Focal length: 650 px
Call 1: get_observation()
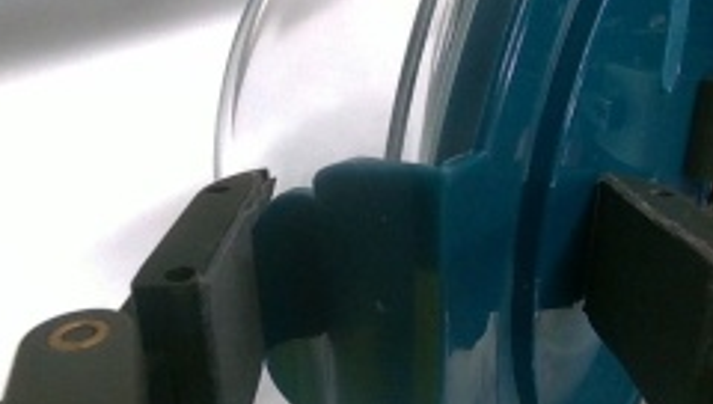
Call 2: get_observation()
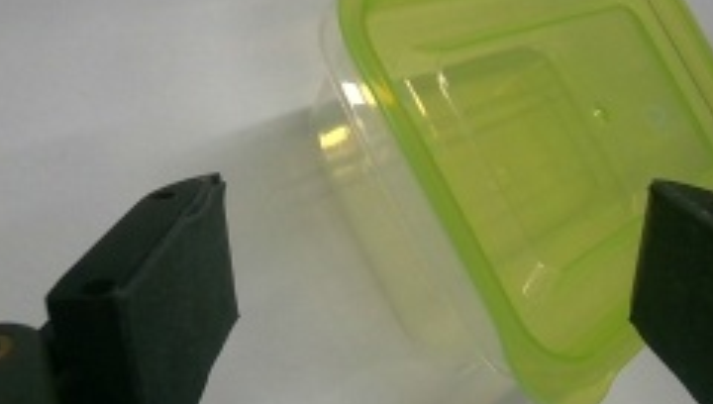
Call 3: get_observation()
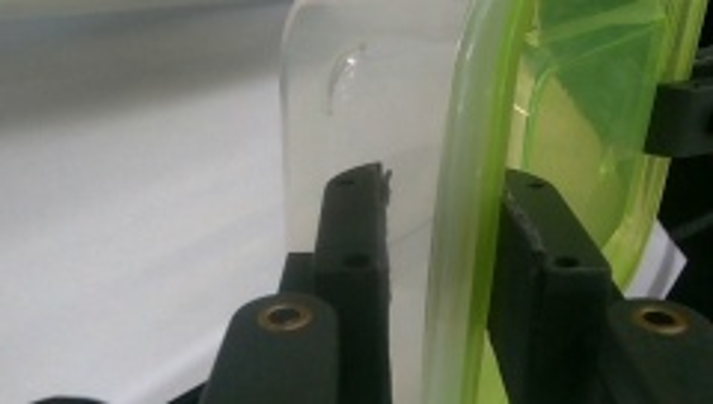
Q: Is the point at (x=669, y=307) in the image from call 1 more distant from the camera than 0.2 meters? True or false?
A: False
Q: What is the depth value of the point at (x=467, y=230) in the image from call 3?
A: 0.098 meters
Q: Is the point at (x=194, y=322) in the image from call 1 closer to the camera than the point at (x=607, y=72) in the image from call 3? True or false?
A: True
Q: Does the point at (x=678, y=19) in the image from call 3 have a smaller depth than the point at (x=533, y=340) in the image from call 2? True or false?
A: False
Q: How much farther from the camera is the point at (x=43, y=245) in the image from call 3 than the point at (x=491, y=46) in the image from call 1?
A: 0.133 meters
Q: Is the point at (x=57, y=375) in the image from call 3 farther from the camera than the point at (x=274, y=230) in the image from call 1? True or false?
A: True
